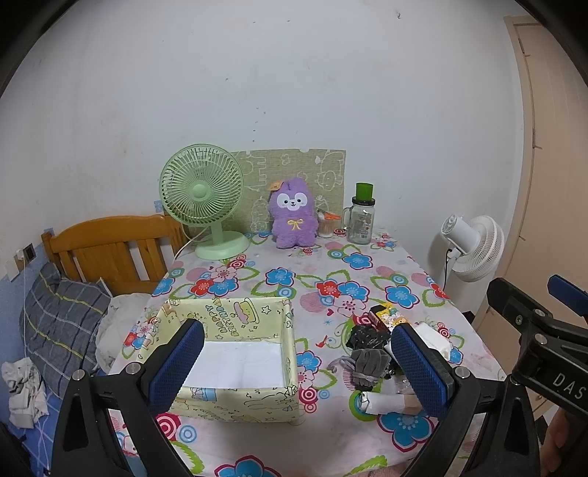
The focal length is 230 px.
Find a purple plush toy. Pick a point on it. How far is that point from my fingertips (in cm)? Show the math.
Where the fingertips would meet: at (295, 315), depth ≈ 13.1 cm
Purple plush toy: at (290, 207), depth ≈ 65.6 cm
Forward = object depth − fingertip depth = 65.6 − 13.1 = 52.5 cm
Right of the fingertips ≈ -1.5 cm
Down from the fingertips ≈ -17.8 cm
Straight-line distance = √(forward² + right² + down²) = √(52.5² + (-1.5)² + (-17.8)²) = 55.5 cm
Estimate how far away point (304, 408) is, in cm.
25.8
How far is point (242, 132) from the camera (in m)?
0.626
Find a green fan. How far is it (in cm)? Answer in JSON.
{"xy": [201, 181], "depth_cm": 47.4}
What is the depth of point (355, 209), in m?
0.656
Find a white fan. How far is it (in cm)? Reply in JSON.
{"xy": [478, 239], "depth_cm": 66.7}
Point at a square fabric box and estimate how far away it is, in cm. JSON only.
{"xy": [241, 378], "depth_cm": 29.2}
